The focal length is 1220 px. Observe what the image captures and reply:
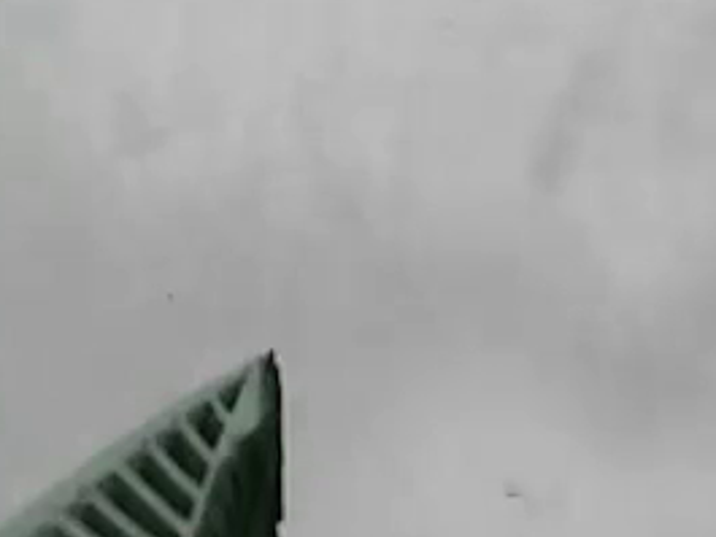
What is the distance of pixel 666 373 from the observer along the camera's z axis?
0.591ft

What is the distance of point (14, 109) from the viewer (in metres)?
0.200

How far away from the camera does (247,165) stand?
193 mm

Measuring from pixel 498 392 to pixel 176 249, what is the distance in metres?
0.055

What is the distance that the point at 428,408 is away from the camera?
183 millimetres

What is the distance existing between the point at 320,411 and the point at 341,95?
0.164ft

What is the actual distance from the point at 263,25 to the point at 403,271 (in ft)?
0.156

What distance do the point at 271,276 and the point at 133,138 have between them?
0.107 feet

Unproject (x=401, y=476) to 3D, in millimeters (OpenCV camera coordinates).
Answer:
(6, 30, 181)

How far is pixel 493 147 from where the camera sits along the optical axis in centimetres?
19.0

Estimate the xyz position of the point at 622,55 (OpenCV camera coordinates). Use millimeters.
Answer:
(42, -34, 190)

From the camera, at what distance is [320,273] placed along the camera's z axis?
0.188 meters

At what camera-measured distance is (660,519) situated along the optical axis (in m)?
0.176

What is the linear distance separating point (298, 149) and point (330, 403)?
4.0 centimetres

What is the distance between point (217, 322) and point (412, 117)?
0.044m

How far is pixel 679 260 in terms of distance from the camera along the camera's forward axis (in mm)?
183

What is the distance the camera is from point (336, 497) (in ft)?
0.595

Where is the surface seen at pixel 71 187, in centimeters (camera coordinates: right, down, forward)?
(-4.6, -1.3, 19.6)
